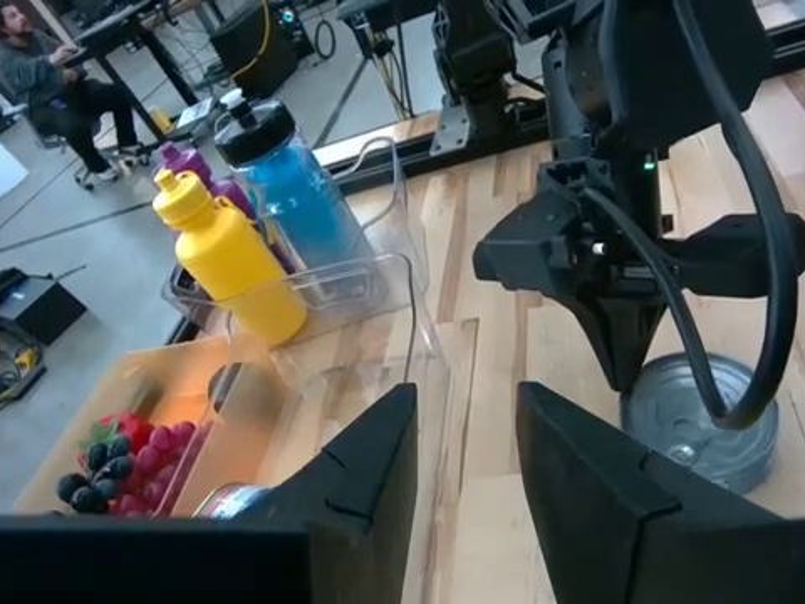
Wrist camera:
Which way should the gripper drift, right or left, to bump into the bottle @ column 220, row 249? left
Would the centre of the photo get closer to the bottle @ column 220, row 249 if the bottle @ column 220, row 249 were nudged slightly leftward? no
